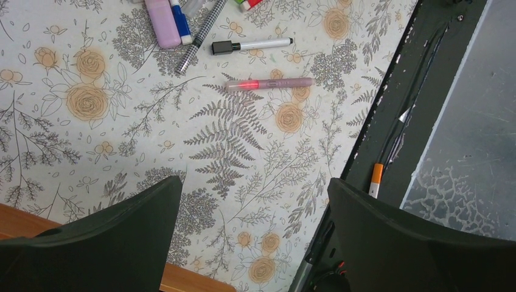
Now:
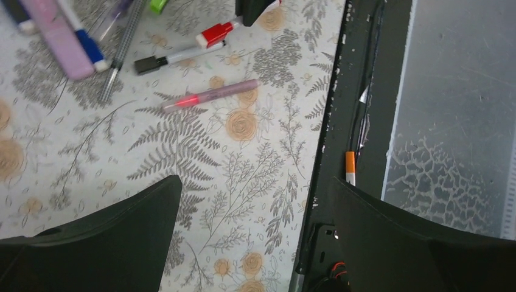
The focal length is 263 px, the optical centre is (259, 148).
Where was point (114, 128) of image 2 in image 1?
[182, 96]
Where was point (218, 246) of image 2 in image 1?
[245, 220]
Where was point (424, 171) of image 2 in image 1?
[443, 199]
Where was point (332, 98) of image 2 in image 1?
[374, 112]
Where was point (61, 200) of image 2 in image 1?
[128, 148]
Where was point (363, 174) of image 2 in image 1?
[386, 188]
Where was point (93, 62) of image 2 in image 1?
[180, 35]
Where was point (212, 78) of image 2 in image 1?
[273, 70]
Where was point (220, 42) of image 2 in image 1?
[287, 40]
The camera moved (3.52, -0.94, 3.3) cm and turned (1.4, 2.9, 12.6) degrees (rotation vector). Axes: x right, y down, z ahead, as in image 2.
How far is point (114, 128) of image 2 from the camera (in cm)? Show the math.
In image 1: (182, 96)
Lens distortion: small
With the camera's turn undone = (182, 96) rotated by (-1.4, -2.9, -12.6) degrees = (159, 121)
Parallax in x = 159 - 114 = 45 px
Pixels from centre = 159 - 259 = -100 px
Depth = (focal length × move right - pixels from centre × move ahead) / parallax = (263 × 3.52 - (-100) × 3.3) / 45 = (925.76 - (-330)) / 45 = 1255.76 / 45 = 27.9 cm
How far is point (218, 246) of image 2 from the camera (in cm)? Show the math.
In image 1: (245, 220)
Lens distortion: small
With the camera's turn undone = (245, 220) rotated by (-1.4, -2.9, -12.6) degrees = (249, 230)
Parallax in x = 249 - 218 = 31 px
Pixels from centre = 249 - 259 = -10 px
Depth = (focal length × move right - pixels from centre × move ahead) / parallax = (263 × 3.52 - (-10) × 3.3) / 31 = (925.76 - (-33)) / 31 = 958.76 / 31 = 30.9 cm
